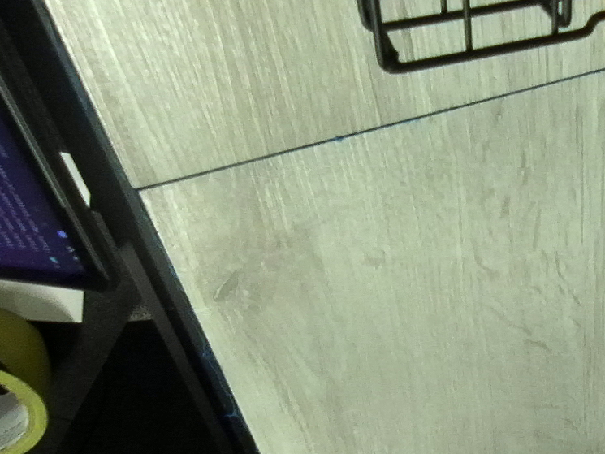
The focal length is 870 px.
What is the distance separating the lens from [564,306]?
0.454 m

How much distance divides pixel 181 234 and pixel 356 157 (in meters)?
0.084

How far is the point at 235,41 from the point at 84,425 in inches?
23.83

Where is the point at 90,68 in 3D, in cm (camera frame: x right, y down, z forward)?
(-7.7, -5.9, 35.3)

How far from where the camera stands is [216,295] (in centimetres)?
42.1

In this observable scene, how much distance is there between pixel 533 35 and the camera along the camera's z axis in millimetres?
363

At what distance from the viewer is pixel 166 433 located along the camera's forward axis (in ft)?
4.191

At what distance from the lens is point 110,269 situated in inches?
15.22

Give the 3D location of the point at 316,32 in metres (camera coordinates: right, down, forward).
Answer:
(0.006, -0.075, 0.353)

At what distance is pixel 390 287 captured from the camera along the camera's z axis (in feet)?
1.418

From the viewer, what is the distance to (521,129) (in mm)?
388

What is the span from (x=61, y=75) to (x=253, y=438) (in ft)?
0.728

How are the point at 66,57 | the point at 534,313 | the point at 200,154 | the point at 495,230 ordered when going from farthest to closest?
the point at 534,313, the point at 495,230, the point at 200,154, the point at 66,57

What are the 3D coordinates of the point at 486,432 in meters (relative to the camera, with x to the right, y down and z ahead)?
(0.108, 0.122, 0.506)

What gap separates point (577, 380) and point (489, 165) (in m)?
0.169

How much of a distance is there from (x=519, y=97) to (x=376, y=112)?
63mm

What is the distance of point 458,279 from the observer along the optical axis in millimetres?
435

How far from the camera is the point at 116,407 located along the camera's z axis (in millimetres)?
1323

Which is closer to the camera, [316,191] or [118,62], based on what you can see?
[118,62]

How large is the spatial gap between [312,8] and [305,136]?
5.5 centimetres

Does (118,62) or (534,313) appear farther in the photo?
(534,313)

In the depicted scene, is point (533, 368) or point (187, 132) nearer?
point (187, 132)

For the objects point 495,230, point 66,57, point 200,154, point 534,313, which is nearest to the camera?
point 66,57
